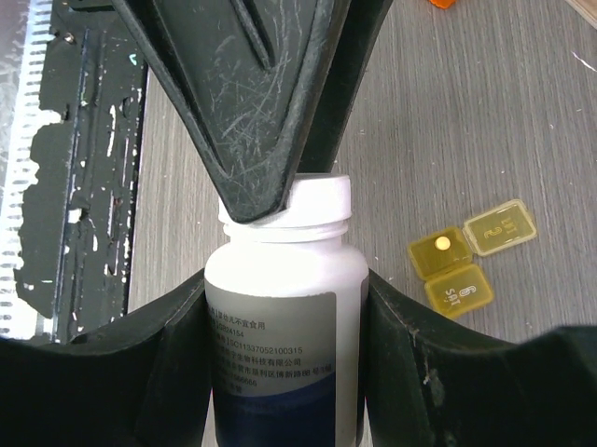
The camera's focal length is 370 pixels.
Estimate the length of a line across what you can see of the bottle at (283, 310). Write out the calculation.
Actual span ≈ 4.3 cm
Opposite edges: (209, 310), (362, 310)
Span in pixels = 362 − 209 = 153 px
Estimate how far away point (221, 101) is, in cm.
8.4
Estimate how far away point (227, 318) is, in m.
0.10
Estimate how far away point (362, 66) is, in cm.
11.6
